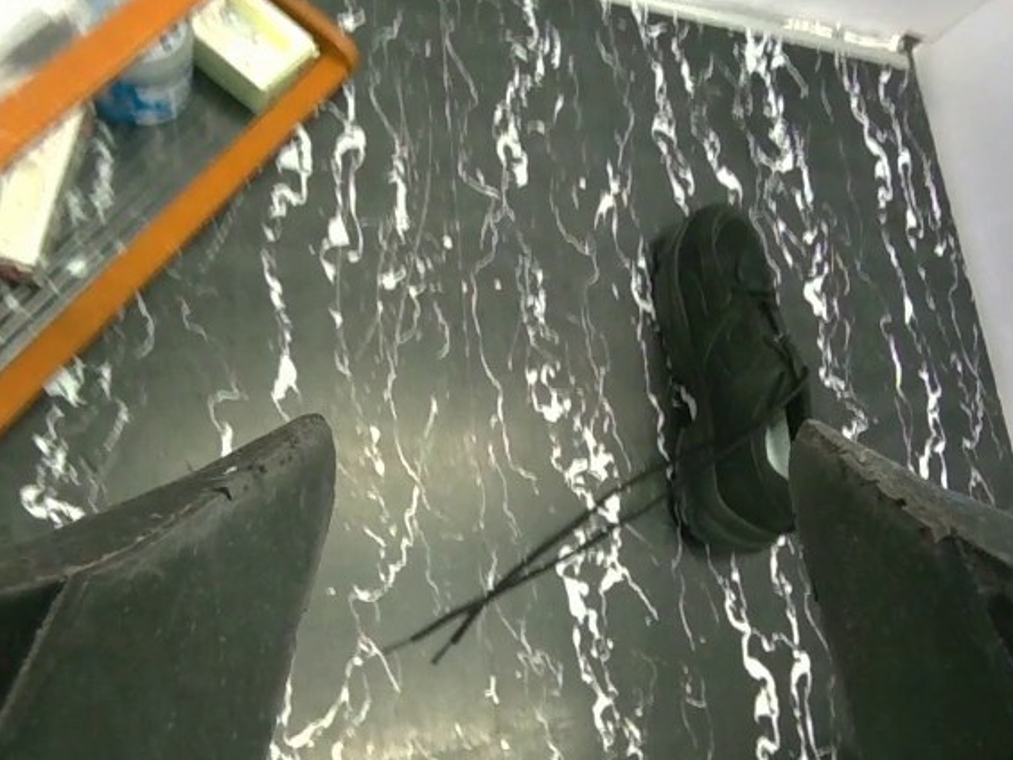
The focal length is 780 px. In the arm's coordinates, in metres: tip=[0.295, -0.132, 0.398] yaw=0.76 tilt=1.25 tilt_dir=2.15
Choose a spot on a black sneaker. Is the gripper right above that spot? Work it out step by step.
Black sneaker: pixel (735, 365)
Going straight down, the gripper lands at: (272, 543)
Offset right in the picture ≈ 0.295 m
Offset up in the picture ≈ 0.132 m
Picture right, in the arm's axes = (cos(yaw), sin(yaw)) = (cos(0.76), sin(0.76)) = (0.725, 0.689)
Picture up, in the arm's axes = (-sin(yaw), cos(yaw)) = (-0.689, 0.725)
Move = offset right · picture right + offset up · picture up = 0.295 · (0.725, 0.689) + 0.132 · (-0.689, 0.725) = (0.123, 0.299) m
Target = tip + move = (0.295, -0.132) + (0.123, 0.299) = (0.418, 0.167) m
Distance to move = √(0.123² + 0.299²) = 0.323 m
Lined up (within 0.02 m)? 0.323 ≥ 0.02, so no
